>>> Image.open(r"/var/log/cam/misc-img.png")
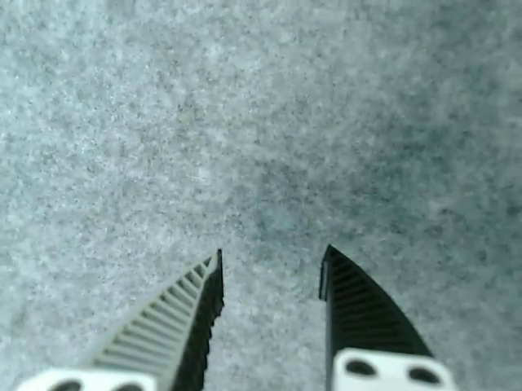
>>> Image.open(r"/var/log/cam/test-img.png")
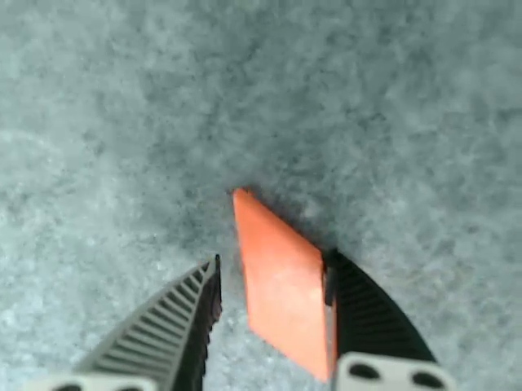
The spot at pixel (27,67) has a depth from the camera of 10 centimeters.
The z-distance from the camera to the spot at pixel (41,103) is 10 centimeters.
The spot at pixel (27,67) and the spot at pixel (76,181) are 3 centimeters apart.
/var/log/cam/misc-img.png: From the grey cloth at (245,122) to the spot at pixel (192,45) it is 3 centimeters.
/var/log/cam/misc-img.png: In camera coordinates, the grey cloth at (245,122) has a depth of 13 centimeters.
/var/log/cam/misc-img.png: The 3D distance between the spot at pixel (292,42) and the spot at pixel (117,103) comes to 6 centimeters.
